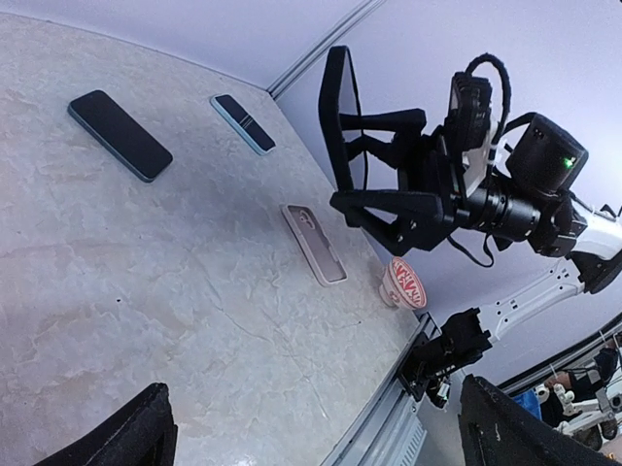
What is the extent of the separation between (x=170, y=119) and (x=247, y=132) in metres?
0.17

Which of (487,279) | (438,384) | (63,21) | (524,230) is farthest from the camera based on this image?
(487,279)

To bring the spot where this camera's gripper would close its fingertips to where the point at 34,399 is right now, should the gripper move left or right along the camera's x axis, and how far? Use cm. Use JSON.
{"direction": "left", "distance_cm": 19.0}

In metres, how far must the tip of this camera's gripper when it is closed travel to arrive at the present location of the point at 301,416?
0.28

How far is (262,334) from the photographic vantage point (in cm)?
37.1

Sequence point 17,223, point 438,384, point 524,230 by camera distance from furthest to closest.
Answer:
point 438,384 > point 524,230 > point 17,223

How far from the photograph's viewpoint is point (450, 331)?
0.56 metres

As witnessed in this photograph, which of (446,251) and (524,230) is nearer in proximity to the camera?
(524,230)

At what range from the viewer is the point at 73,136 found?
30.8 cm

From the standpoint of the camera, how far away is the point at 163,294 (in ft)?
0.99

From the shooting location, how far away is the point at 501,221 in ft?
0.91

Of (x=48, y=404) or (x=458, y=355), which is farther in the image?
(x=458, y=355)

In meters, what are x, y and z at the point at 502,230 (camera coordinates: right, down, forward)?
(0.177, -0.003, 0.286)

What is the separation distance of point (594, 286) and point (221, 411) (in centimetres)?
56.0

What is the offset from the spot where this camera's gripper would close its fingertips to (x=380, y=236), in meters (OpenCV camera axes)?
(0.053, -0.048, 0.177)

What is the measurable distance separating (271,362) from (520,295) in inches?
17.14

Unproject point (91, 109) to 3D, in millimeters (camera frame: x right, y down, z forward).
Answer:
(-266, -150, 338)

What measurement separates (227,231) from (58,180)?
0.717 feet

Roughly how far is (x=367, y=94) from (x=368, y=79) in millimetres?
44

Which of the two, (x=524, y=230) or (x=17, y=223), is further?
(x=524, y=230)

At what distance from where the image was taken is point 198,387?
0.27 meters

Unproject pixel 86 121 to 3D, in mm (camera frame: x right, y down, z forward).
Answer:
(-261, -129, 323)

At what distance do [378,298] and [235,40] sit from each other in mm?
643

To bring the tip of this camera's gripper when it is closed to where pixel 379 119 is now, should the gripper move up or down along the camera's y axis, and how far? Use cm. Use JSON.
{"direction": "up", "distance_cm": 14.9}

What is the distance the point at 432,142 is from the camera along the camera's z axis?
0.28 metres

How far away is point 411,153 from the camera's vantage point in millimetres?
297

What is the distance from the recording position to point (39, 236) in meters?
0.23
